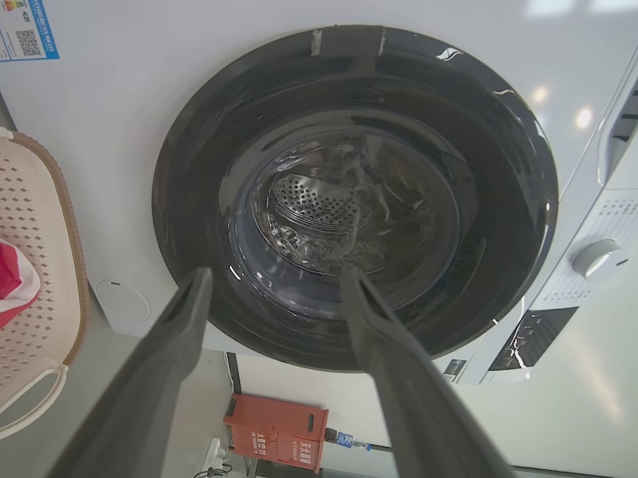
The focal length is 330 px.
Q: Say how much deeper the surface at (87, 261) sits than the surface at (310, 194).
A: ~7.4 cm
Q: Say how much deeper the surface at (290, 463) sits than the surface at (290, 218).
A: ~99.1 cm
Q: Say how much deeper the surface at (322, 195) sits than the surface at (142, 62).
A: ~12.9 cm
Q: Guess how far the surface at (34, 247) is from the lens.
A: ~36.7 cm
